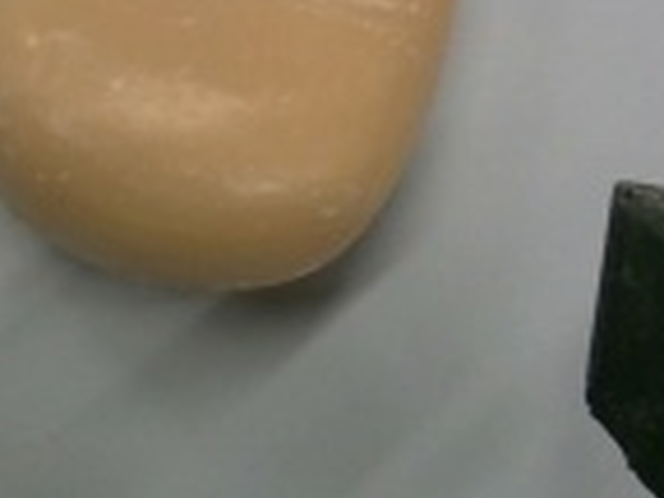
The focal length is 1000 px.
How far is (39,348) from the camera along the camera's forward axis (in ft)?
0.407

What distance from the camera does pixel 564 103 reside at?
5.92 inches

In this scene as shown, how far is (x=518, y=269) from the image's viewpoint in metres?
0.142

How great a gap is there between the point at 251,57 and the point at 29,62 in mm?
23

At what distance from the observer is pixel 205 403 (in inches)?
5.01

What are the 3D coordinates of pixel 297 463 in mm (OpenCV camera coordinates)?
(-5, 27, 128)

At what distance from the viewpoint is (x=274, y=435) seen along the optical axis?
5.05 inches

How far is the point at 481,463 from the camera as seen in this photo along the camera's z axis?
5.26 inches

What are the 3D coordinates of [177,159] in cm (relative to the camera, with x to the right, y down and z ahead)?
(-1.6, -0.9, 9.9)

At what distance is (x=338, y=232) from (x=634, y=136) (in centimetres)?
6.4

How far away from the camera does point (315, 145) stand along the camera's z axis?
0.102 m

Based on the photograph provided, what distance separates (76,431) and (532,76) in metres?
0.082

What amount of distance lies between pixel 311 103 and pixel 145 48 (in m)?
0.018

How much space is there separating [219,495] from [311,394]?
17 millimetres

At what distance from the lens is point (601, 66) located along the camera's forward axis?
153 mm

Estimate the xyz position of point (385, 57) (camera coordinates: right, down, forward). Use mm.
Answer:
(5, -20, 107)

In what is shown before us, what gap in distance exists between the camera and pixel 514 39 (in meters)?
0.151

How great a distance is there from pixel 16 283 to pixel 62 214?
2.8cm
